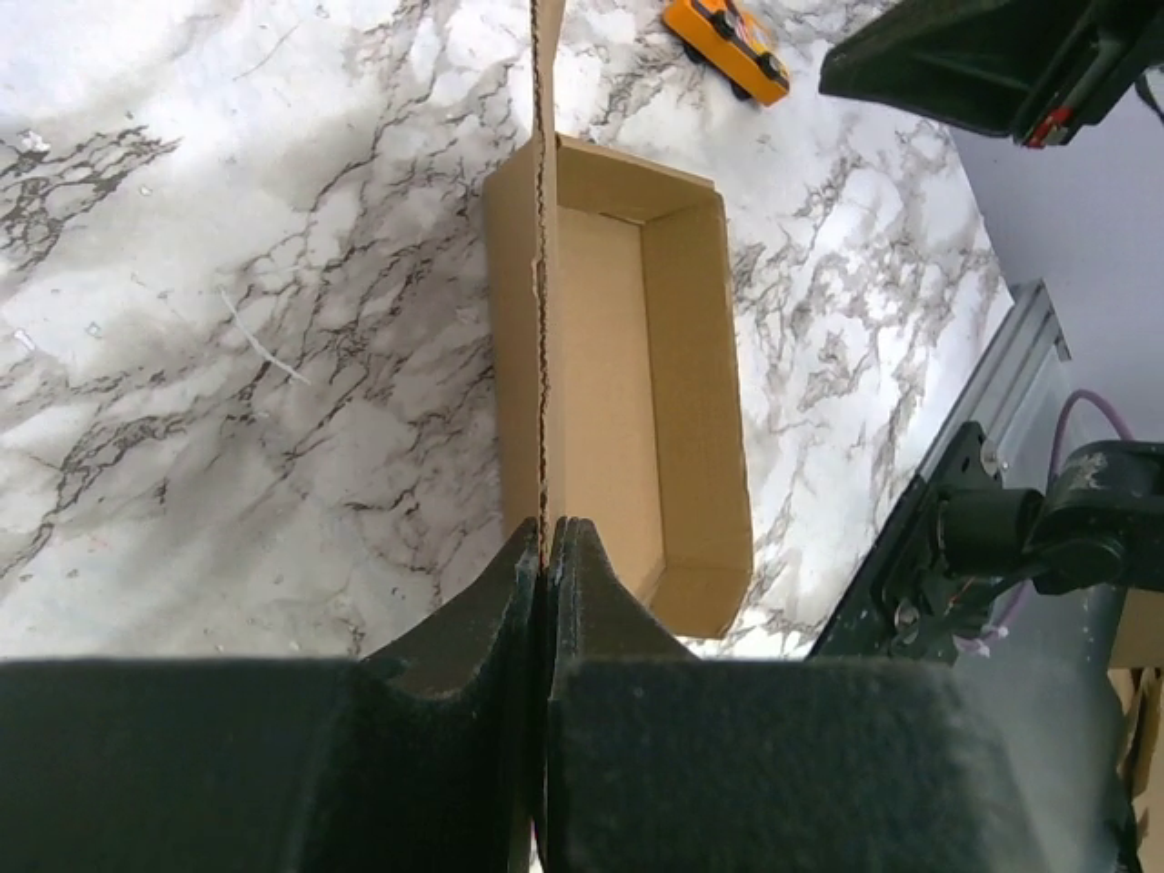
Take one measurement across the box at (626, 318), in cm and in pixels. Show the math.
Actual size ≈ 10.9 cm
Endpoints: (493, 328), (732, 311)
Apparent size = sqrt((732 - 493)^2 + (328 - 311)^2) = 240 px
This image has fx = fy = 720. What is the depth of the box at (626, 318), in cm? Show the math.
Depth = focal length * actual size / apparent size = 720 * 10.9 / 240 = 32.7 cm
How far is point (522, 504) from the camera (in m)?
0.29
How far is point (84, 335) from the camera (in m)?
0.21
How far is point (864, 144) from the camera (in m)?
0.50
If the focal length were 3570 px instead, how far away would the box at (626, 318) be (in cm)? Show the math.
Depth = focal length * actual size / apparent size = 3570 * 10.9 / 240 = 162.1 cm
